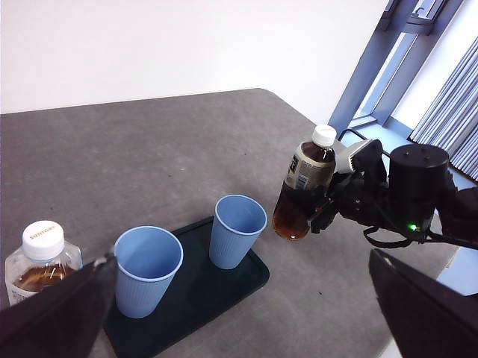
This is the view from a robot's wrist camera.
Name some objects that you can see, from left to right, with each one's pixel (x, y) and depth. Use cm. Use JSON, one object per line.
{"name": "blue plastic cup", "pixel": [149, 258], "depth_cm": 46.8}
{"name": "black tray", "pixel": [200, 291], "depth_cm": 52.6}
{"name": "blue plastic cup", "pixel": [239, 220], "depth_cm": 57.0}

